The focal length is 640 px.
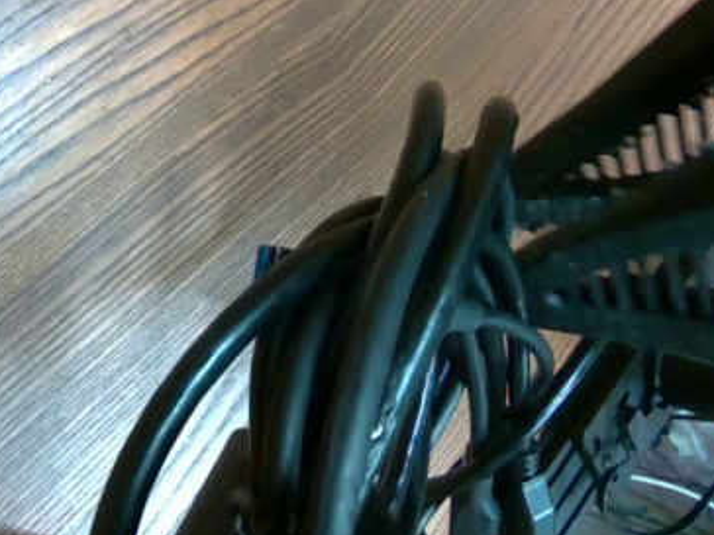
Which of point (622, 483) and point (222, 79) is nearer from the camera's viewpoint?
point (222, 79)

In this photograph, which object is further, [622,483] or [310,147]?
[622,483]

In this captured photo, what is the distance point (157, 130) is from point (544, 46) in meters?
0.251

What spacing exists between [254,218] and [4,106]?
0.371 feet

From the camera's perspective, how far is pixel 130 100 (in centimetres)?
24.9

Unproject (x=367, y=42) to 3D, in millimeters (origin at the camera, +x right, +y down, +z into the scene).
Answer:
(5, -112, 314)

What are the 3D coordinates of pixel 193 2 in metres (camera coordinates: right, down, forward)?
(-0.069, -0.112, 0.259)

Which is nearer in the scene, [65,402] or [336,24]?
[65,402]

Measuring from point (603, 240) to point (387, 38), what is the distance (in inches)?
8.87

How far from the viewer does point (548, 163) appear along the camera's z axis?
0.159m

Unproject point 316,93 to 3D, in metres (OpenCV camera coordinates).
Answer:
(-0.019, -0.083, 0.301)

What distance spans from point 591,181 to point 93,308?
19.1cm

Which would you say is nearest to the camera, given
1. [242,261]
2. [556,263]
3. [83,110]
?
[556,263]

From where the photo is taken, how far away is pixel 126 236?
0.256m

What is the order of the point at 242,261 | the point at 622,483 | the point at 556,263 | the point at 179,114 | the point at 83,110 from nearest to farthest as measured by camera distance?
1. the point at 556,263
2. the point at 83,110
3. the point at 179,114
4. the point at 242,261
5. the point at 622,483

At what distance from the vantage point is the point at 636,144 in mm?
161

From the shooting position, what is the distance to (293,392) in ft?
0.250

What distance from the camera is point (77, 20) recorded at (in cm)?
23.2

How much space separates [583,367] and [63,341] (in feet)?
1.061

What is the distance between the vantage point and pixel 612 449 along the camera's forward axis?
453 mm

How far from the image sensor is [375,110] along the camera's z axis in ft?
1.059

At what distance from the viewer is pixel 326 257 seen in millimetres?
85

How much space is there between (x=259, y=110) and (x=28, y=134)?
0.326 ft
